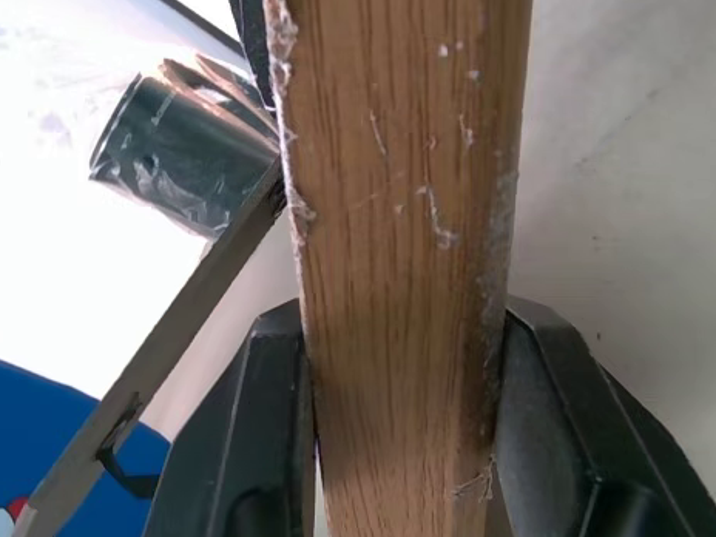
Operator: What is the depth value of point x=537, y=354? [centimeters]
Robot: 7 cm
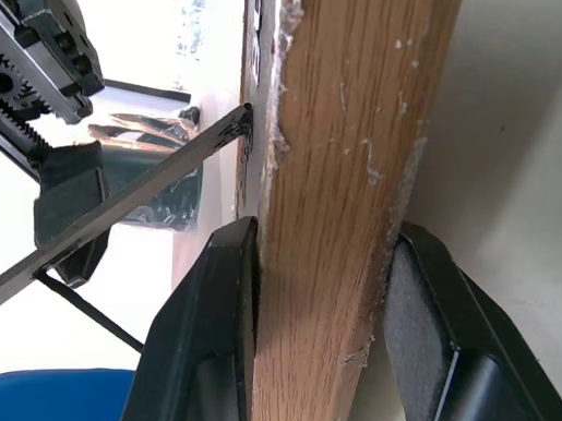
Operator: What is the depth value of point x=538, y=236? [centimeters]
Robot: 8 cm
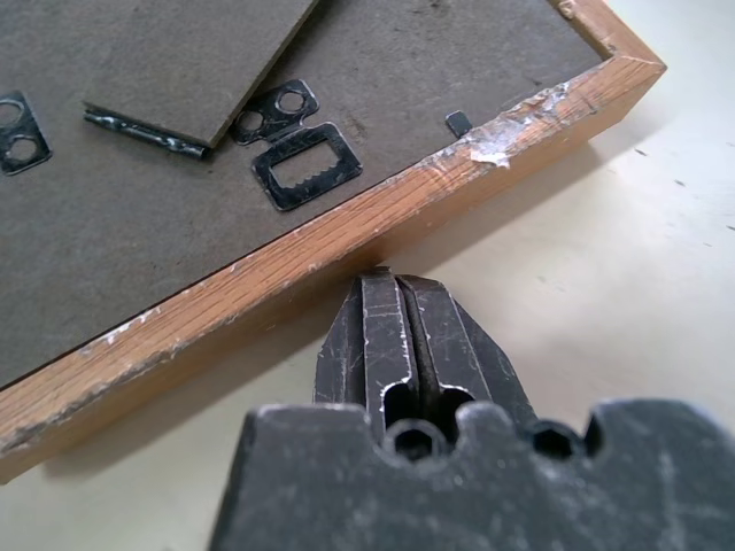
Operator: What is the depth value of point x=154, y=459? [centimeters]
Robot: 11 cm
